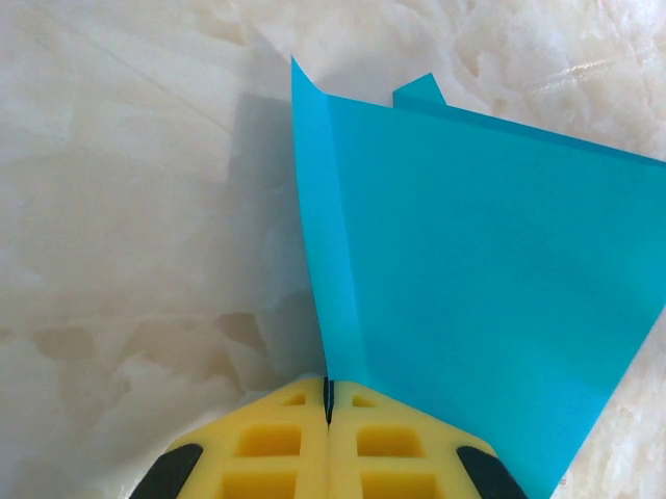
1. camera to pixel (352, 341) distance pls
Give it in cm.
Approx. 11.4 centimeters.
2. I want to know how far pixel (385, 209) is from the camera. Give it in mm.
Approx. 117 millimeters.
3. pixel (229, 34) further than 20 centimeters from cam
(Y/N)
N.
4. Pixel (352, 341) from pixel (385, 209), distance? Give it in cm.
Approx. 3.8 centimeters.
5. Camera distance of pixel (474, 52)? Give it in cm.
Approx. 14.1 centimeters.
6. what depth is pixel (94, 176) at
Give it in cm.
Approx. 8.2 centimeters.
